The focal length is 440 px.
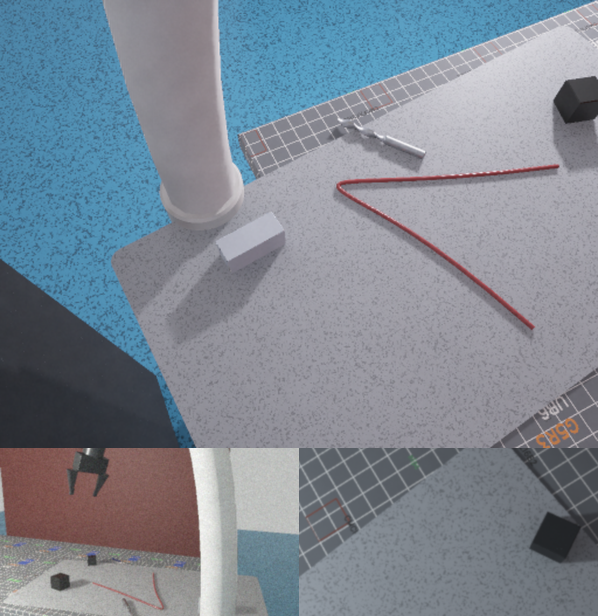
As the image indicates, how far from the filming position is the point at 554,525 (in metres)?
0.352

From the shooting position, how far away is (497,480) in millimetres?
394

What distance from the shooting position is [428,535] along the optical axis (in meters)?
0.391

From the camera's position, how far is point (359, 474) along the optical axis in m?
0.412

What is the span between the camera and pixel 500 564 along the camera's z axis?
37.9 centimetres

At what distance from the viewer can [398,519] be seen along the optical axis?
0.397 m
